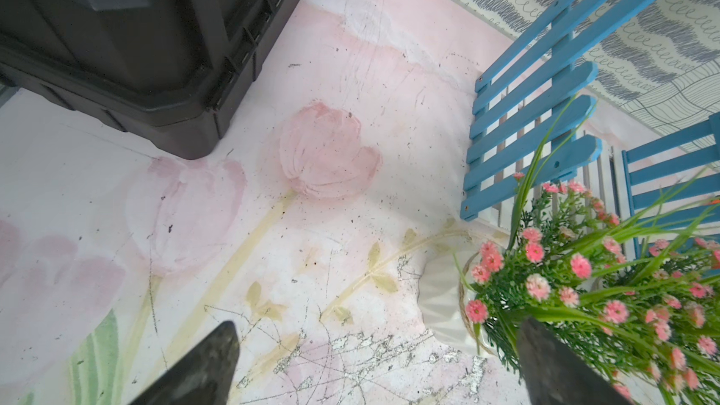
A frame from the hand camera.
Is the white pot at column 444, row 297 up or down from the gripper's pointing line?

down

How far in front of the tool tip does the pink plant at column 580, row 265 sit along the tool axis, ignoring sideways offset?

approx. 4.2 cm

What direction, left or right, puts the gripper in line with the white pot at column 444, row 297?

right

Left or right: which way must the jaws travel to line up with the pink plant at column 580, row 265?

right

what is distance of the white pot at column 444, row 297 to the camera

approx. 24.9 cm

